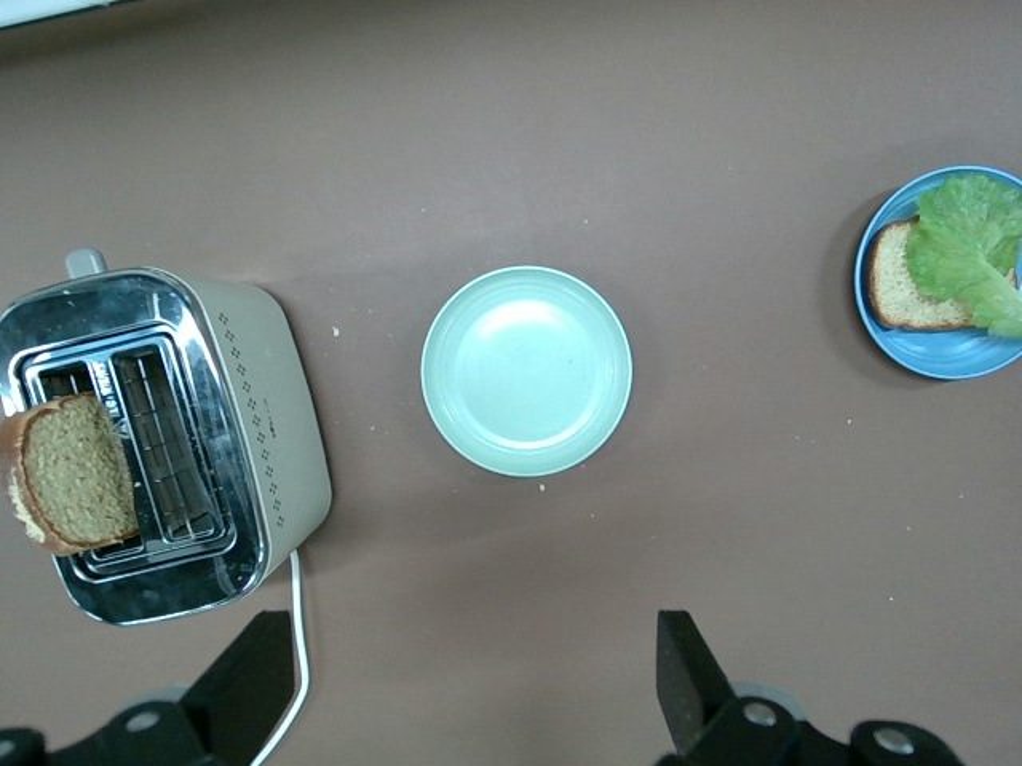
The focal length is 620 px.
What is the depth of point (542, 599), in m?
0.629
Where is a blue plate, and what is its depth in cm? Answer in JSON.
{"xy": [949, 355], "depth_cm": 59.7}
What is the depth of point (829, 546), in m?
0.626
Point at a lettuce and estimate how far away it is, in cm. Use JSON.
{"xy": [963, 240], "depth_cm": 55.6}
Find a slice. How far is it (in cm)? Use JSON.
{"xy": [66, 474], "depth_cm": 40.7}
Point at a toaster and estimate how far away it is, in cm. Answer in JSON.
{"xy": [189, 359], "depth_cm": 42.2}
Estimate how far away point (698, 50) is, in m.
0.581
